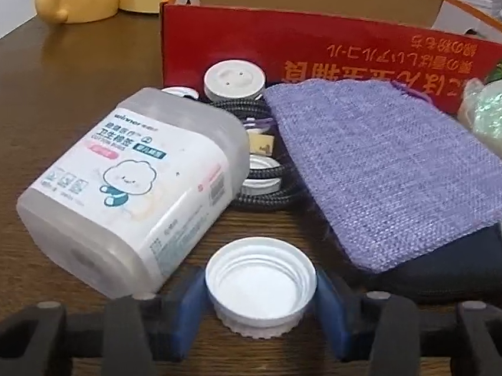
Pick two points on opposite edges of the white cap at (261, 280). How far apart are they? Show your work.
Physical size ≈ 3.8 cm
Edges: (245, 238), (282, 335)
Size in the image = √((282 − 245)² + (335 − 238)²) = 104 px
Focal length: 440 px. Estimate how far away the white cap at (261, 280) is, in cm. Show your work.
Depth = focal length × physical size / size in the image = 440 × 3.8 / 104 = 16.1 cm
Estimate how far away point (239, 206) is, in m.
0.219
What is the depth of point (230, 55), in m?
0.304
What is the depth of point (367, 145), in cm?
21.9
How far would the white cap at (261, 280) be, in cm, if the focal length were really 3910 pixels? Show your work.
Depth = focal length × physical size / size in the image = 3910 × 3.8 / 104 = 142.9 cm
